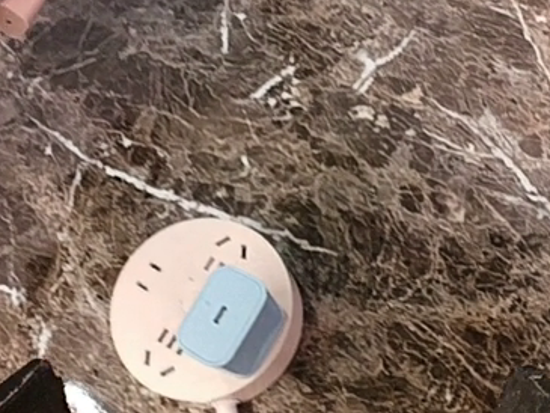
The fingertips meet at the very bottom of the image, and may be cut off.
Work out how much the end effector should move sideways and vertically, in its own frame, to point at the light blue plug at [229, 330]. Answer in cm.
left: 2.2 centimetres and down: 6.9 centimetres
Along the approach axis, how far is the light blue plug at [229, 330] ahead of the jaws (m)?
0.083 metres
